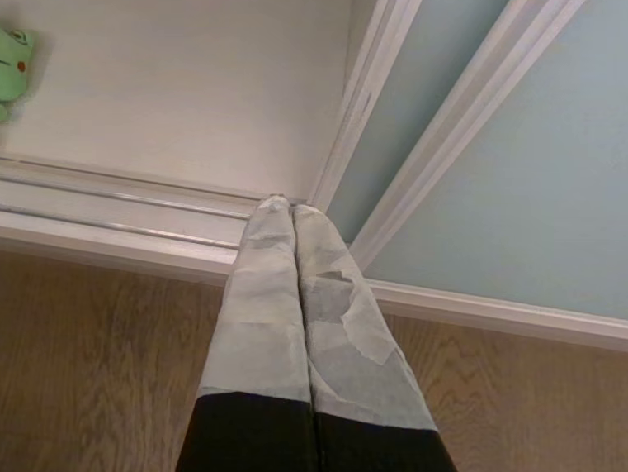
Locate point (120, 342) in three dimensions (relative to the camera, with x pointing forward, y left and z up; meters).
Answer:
(0.693, 0.266, -0.146)

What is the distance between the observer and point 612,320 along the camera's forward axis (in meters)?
0.741

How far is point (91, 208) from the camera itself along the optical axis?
0.677 meters

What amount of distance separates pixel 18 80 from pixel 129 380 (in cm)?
42.7

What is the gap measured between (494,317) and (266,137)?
0.397 metres

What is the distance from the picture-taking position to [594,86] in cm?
33.0

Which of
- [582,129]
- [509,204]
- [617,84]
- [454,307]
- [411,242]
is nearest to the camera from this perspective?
[617,84]

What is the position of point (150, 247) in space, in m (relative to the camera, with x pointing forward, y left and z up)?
(0.678, 0.217, -0.015)

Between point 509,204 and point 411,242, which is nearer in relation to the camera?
point 509,204

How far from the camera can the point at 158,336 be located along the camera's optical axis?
708 millimetres

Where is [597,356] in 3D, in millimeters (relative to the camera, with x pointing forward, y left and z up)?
(835, -414, -179)

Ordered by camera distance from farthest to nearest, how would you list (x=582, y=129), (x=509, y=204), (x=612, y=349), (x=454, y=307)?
(x=612, y=349) → (x=454, y=307) → (x=509, y=204) → (x=582, y=129)

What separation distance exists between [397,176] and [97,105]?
470 millimetres

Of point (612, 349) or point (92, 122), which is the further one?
point (612, 349)

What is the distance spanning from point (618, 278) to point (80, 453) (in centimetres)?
66.2

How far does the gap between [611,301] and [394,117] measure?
412mm

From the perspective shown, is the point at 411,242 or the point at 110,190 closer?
the point at 411,242

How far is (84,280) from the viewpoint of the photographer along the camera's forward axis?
28.10 inches

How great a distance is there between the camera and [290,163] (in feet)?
2.448

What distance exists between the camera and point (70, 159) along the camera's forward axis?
0.685 metres

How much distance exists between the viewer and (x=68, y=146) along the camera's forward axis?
690mm

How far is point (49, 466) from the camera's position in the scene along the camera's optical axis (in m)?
0.619

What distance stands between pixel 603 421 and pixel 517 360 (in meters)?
0.142
